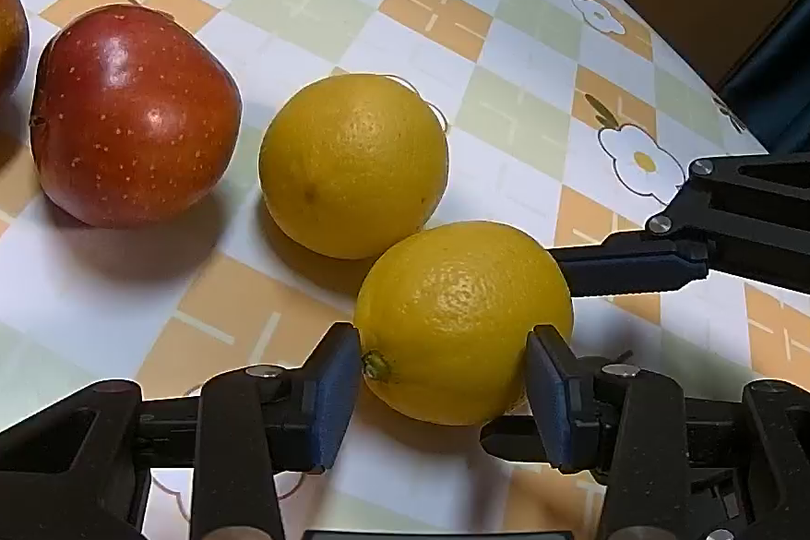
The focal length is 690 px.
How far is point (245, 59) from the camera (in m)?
0.260
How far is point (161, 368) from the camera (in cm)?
16.6
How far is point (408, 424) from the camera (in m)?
0.190
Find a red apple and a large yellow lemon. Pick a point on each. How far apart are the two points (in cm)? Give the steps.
Red apple: at (132, 126), depth ≈ 15.2 cm
Large yellow lemon: at (450, 306), depth ≈ 16.2 cm
Offset in the image plane ≈ 8.7 cm
Depth offset = 16.2 - 15.2 = 1.0 cm
Distance = √(offset in the image plane² + depth offset²) = √(8.7² + 1.0²) = 8.8 cm
